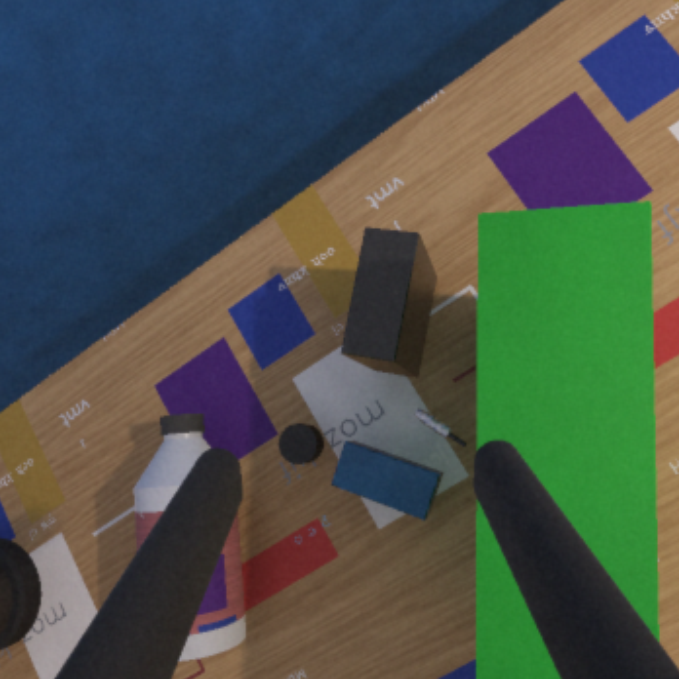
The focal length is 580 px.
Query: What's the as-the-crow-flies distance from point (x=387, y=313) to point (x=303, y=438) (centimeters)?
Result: 13 cm
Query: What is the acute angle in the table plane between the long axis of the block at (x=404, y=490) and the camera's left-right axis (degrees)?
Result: 19 degrees
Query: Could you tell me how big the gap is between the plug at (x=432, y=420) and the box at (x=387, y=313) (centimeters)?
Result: 2 cm
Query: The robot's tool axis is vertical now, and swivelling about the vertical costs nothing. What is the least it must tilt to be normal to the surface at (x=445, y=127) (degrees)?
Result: 0 degrees
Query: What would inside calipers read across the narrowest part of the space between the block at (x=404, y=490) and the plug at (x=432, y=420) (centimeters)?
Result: 2 cm
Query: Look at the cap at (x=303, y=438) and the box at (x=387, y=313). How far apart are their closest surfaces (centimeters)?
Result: 6 cm
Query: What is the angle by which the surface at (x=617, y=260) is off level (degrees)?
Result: 0 degrees
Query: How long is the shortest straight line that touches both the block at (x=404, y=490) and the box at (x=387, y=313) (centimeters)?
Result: 5 cm
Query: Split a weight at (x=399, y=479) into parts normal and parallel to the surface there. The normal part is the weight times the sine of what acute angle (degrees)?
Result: 90 degrees
